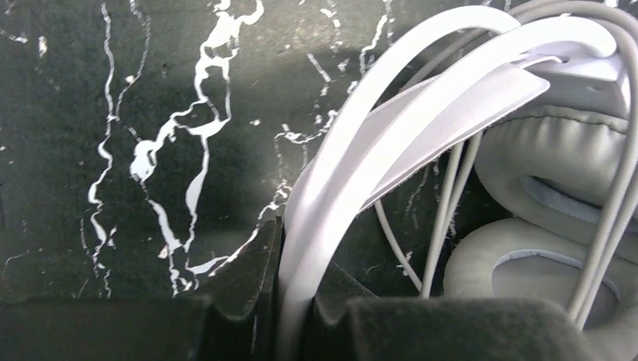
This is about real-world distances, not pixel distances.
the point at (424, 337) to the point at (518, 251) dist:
8.7 inches
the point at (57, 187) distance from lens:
6.8 inches
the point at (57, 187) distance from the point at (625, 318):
11.1 inches
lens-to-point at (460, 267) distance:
9.0 inches
